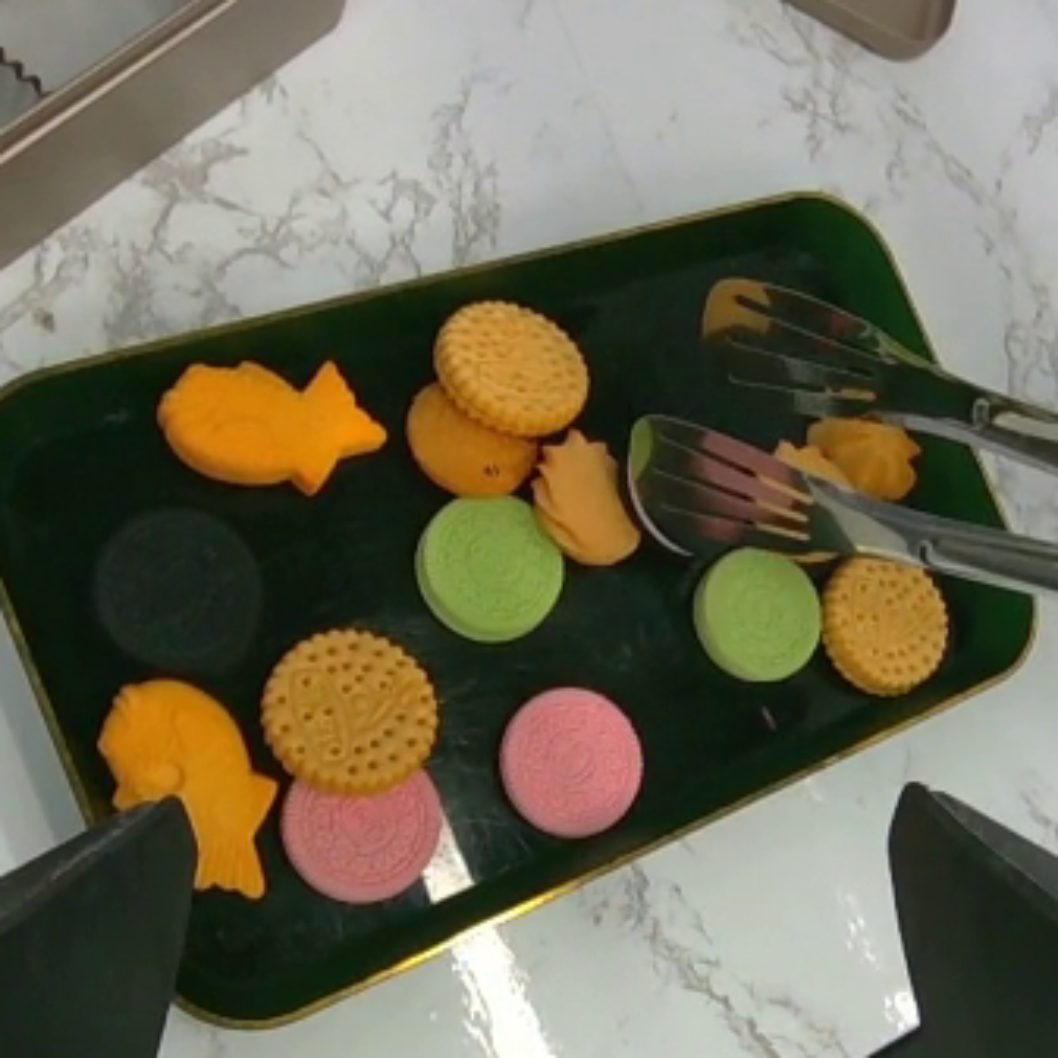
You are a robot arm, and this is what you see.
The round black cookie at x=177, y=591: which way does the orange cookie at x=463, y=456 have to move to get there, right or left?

Left.

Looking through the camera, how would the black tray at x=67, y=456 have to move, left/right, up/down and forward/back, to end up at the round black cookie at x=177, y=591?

0.032 m to the right; 0.037 m down; 0.006 m back.

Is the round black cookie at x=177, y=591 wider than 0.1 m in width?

No.

